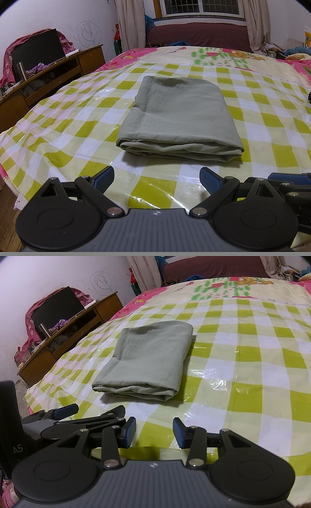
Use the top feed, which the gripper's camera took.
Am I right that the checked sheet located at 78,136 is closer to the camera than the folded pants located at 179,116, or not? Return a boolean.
false

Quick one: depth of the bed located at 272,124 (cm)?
24.9

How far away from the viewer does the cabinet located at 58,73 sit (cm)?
109.0

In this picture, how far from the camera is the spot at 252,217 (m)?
0.046

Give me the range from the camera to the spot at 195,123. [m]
0.237

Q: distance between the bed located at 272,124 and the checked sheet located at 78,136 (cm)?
45.4

